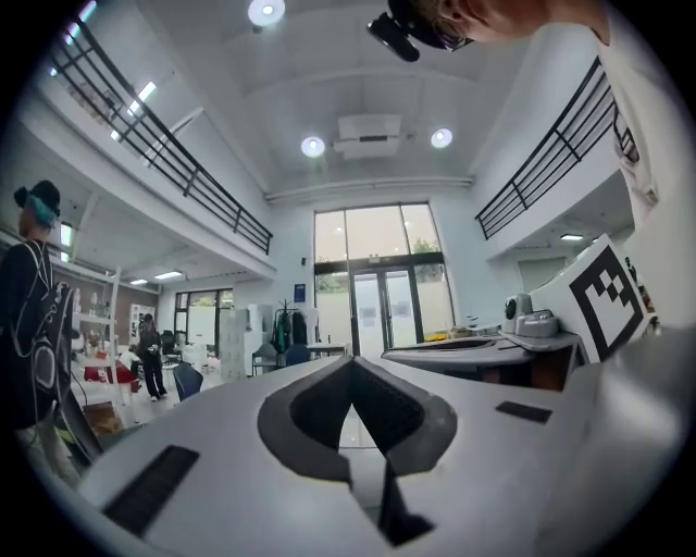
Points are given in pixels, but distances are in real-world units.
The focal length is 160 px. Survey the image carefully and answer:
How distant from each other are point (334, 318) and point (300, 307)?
0.86 metres

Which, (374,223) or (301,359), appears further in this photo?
(374,223)

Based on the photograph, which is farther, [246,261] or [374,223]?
[374,223]

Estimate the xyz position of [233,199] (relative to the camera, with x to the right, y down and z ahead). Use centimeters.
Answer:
(-234.8, -152.4, 271.0)

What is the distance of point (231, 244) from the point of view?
2.50m

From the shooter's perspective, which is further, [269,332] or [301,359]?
[269,332]

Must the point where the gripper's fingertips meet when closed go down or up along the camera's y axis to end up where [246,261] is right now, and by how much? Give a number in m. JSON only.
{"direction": "up", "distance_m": 0.326}

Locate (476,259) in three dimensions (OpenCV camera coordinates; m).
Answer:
(3.385, -0.426, 3.743)

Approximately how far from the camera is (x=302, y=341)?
3.31 meters

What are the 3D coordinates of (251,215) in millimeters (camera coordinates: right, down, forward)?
(-2277, -1377, 3339)

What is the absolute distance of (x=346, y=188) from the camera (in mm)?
4213

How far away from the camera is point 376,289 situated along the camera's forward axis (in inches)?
161.38

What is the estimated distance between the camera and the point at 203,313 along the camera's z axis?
4072 millimetres

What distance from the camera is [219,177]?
7.964 ft

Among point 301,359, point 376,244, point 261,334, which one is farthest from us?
point 376,244

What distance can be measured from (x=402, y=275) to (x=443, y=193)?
297.9cm

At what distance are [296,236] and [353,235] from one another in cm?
159.5

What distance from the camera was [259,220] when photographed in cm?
391.7

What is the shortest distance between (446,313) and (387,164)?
452.6 centimetres

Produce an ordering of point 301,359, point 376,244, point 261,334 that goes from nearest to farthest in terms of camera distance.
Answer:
point 301,359 < point 261,334 < point 376,244

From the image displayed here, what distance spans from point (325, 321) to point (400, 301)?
6.330 ft

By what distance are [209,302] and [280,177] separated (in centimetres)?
456.5

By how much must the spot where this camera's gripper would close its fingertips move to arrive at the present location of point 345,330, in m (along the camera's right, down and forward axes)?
(-0.129, 1.273, 3.730)

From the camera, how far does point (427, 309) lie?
387.2 centimetres

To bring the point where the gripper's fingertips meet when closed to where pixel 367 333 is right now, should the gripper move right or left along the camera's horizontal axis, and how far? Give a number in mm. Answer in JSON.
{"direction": "right", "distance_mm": 398}

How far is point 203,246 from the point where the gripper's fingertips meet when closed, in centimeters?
285.9

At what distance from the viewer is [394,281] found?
4134 mm
